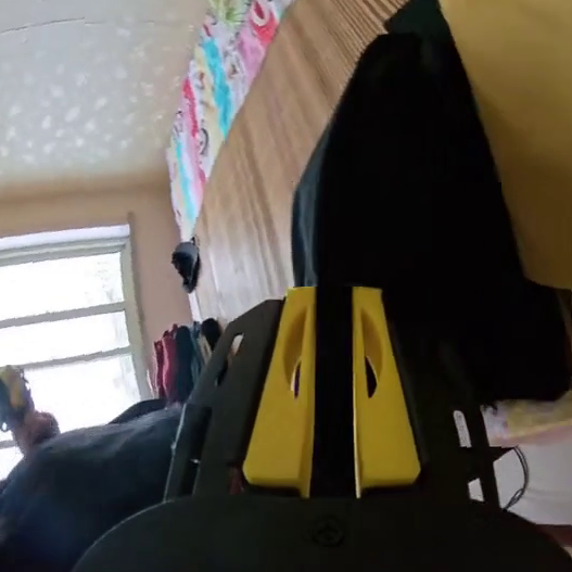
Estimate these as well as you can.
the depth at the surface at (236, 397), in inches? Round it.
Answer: 3
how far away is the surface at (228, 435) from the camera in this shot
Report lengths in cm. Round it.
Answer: 7
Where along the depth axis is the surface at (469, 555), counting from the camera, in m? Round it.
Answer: 0.03
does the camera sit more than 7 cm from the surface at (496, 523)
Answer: no
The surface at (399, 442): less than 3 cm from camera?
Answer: no
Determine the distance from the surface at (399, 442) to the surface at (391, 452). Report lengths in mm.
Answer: 3
